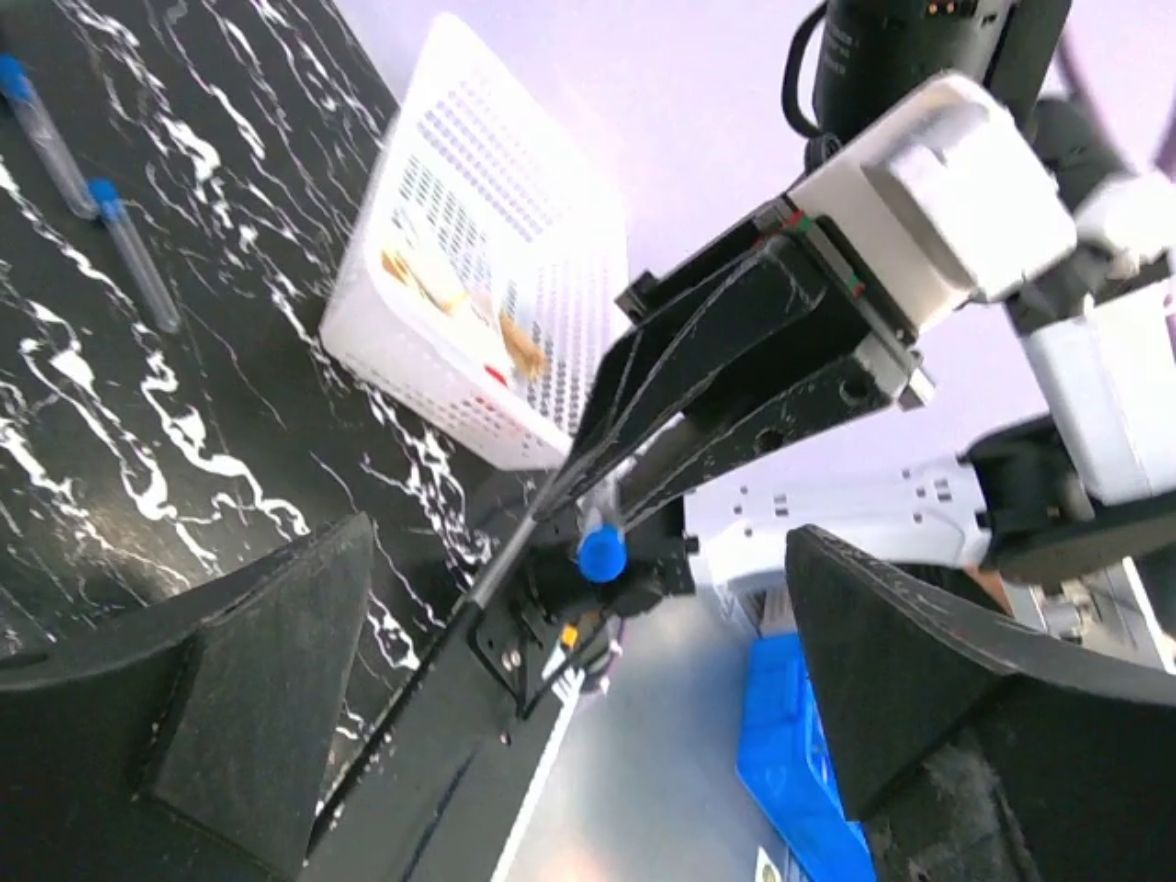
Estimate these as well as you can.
I'd like to know the width of the blue cap at pixel column 601, row 559.
1.3 cm, roughly.
Who's closer to the camera, the white basket at pixel column 528, row 225 or the blue cap at pixel column 601, row 559?
The blue cap.
distance the white basket at pixel column 528, row 225 and the blue cap at pixel column 601, row 559
About 59.9 cm, straight-line.
